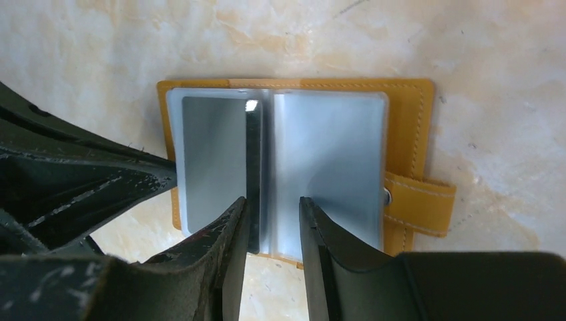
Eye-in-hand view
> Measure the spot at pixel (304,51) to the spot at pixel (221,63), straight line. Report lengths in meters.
~0.052 m
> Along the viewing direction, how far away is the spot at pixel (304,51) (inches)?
Roughly 5.6 in from the viewpoint.
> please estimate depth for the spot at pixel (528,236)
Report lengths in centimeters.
11.3 cm or so.
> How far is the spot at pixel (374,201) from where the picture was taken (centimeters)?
12.9 cm from the camera.
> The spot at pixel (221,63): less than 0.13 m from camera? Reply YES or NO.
NO
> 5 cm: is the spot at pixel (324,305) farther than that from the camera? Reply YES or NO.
YES
